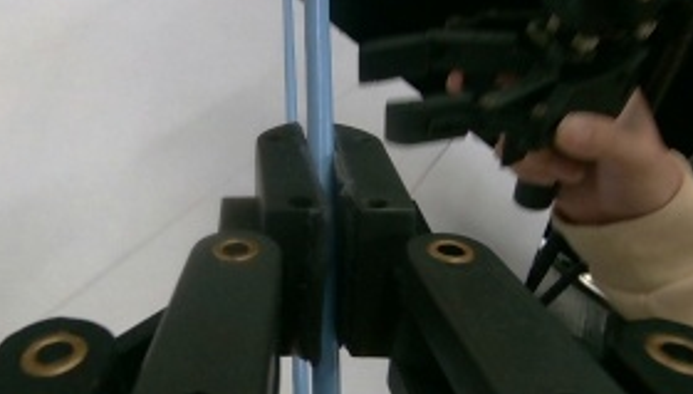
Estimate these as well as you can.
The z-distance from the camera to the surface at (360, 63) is 32.0 centimeters.
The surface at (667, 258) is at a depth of 33.8 centimeters.
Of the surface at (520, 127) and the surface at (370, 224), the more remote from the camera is the surface at (520, 127).
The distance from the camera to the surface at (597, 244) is 34.6 centimeters.
